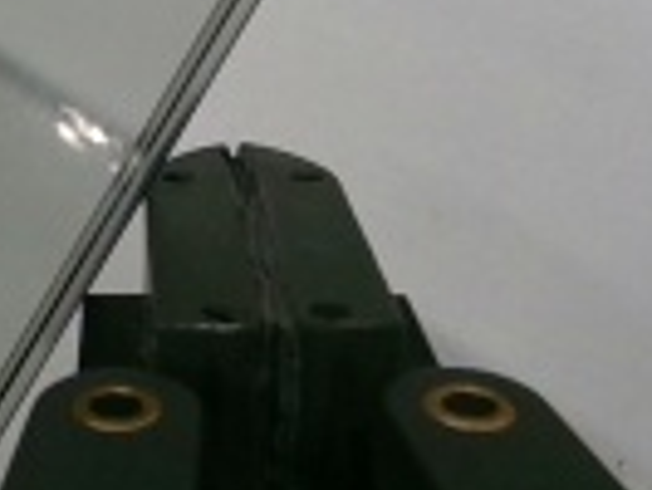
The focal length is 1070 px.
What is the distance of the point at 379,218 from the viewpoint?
0.175m

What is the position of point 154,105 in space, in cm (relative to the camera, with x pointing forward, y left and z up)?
(18.8, 3.1, 2.5)

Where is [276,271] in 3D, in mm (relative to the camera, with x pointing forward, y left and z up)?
(88, 4, -2)

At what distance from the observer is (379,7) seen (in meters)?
0.201

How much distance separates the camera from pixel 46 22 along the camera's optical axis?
0.200 meters

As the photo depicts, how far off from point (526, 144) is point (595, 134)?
0.011m

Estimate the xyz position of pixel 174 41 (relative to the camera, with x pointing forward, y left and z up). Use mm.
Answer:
(197, 29, 38)

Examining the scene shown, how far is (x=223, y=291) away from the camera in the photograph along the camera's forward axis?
0.085 meters

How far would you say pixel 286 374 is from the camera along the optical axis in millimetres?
81

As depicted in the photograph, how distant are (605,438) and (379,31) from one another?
82mm

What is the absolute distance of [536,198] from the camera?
0.177 meters

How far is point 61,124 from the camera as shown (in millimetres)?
186

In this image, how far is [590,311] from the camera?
0.545ft

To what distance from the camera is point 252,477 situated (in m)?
0.081
